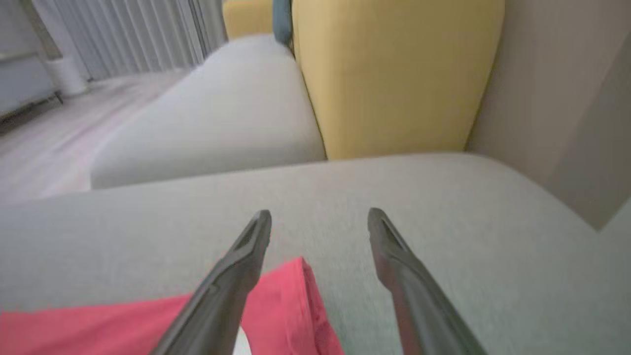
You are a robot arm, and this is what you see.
What's the distance from my viewpoint to the point at (97, 26)?
[1] 1286.8 cm
[2] 2755.1 cm
[3] 280.7 cm
[4] 601.0 cm

[3]

What's the distance from my viewpoint to the point at (496, 95)?
[1] 46.2 cm
[2] 17.4 cm
[3] 28.4 cm

[1]

What's the distance from my viewpoint to the yellow cushion at (394, 74)?
[1] 424.6 cm
[2] 42.2 cm
[3] 91.0 cm
[4] 196.6 cm

[2]

What's the distance from my viewpoint to the point at (178, 98)?
[1] 16.4 cm
[2] 78.4 cm
[3] 35.9 cm

[2]

What's the distance from my viewpoint to the point at (63, 131)?
[1] 344.1 cm
[2] 171.2 cm
[3] 691.5 cm

[2]

What's the distance from my viewpoint to the point at (442, 219)?
[1] 28.2 cm
[2] 4.4 cm
[3] 8.2 cm
[4] 15.2 cm

[1]

